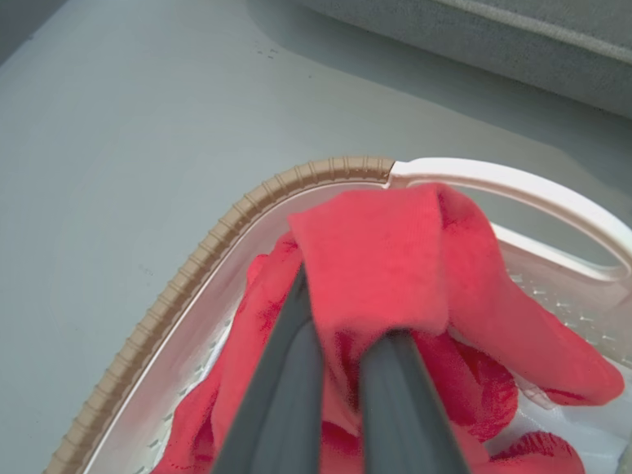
- the spot at pixel [552, 469] depth from viewpoint: 16cm
- the white side handle @ [539, 197] distance from lens: 15cm
- the spot at pixel [355, 153] distance from lens: 35cm
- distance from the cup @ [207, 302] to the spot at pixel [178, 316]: not in view
